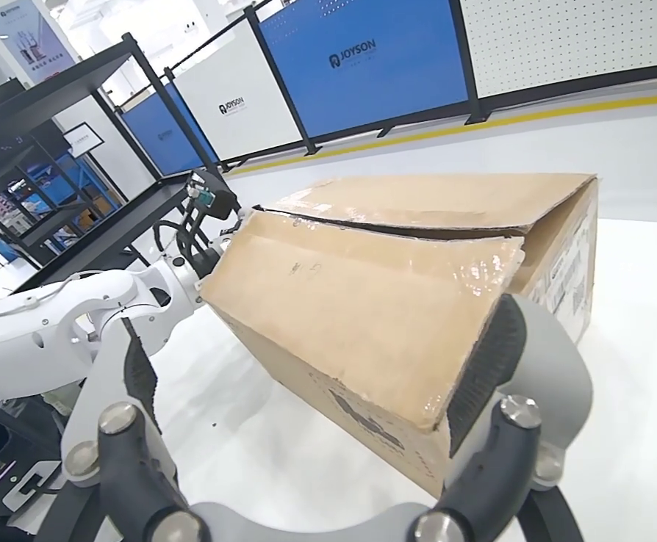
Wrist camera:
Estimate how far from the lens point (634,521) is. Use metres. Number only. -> 0.23
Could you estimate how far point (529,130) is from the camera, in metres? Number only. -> 1.93
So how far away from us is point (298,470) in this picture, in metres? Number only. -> 0.36
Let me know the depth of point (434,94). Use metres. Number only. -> 2.43
